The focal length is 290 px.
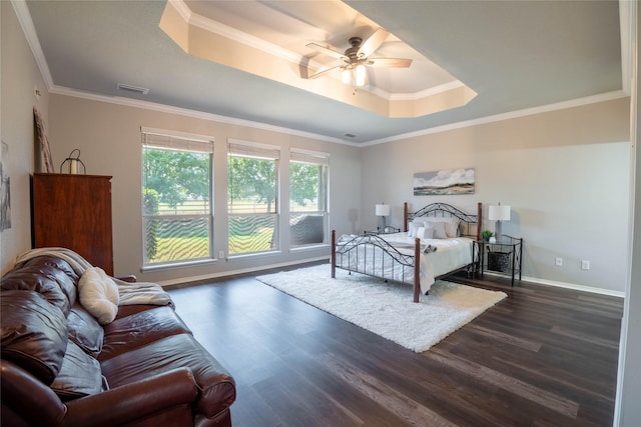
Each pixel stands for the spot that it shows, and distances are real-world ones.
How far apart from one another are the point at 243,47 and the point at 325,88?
1225mm

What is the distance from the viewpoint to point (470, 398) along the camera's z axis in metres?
1.95

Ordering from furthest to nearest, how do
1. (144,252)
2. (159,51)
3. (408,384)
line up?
(144,252) → (159,51) → (408,384)

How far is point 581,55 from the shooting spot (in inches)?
117

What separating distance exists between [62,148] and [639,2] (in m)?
5.42

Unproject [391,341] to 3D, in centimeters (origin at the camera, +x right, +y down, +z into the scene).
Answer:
(66, 120, 273)

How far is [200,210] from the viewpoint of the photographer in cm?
493

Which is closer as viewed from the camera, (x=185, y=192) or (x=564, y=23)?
(x=564, y=23)

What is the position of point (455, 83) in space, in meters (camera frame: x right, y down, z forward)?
(2.05, -1.98, 4.43)

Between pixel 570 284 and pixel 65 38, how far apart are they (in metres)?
6.79

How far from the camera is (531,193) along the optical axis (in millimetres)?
4648

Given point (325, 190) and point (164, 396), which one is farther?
point (325, 190)

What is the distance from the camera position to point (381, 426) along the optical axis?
1.71 metres

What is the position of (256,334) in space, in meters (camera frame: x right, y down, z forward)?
(-0.63, 1.20, 2.89)

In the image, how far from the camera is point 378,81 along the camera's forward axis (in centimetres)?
442

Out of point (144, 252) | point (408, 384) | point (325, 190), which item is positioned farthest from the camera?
point (325, 190)

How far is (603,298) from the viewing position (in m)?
3.87

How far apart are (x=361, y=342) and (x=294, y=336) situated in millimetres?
641

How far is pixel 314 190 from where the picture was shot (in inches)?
261

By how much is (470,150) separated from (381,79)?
2.22 meters

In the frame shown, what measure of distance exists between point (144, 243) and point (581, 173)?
6528 millimetres

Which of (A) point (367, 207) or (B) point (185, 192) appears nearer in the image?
(B) point (185, 192)

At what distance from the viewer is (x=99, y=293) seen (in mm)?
2102
